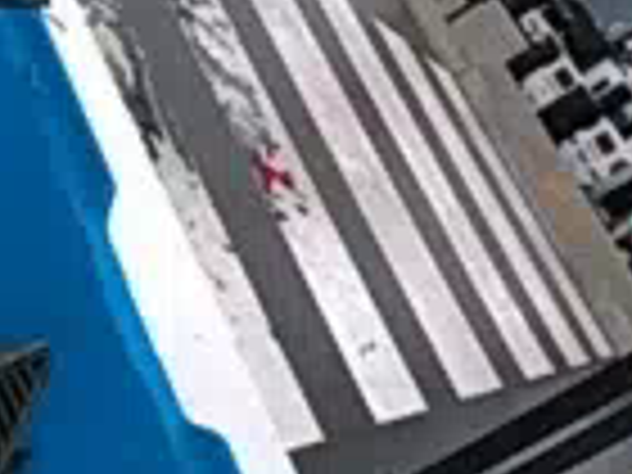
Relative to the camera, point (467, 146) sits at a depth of 5.841 metres.
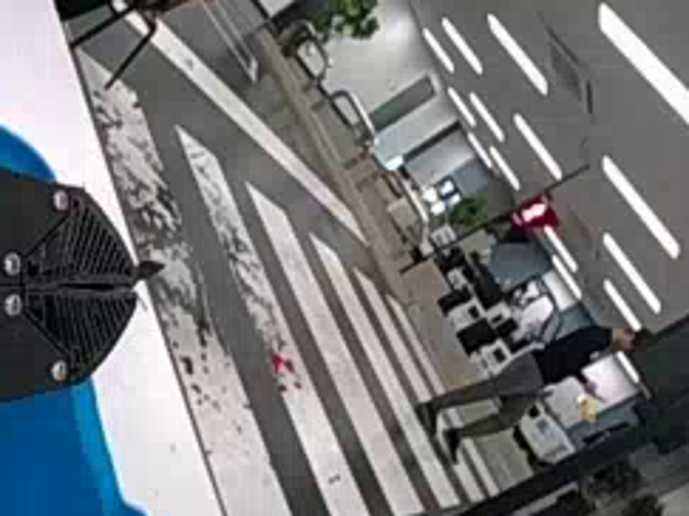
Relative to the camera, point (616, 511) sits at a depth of 12.001 metres.
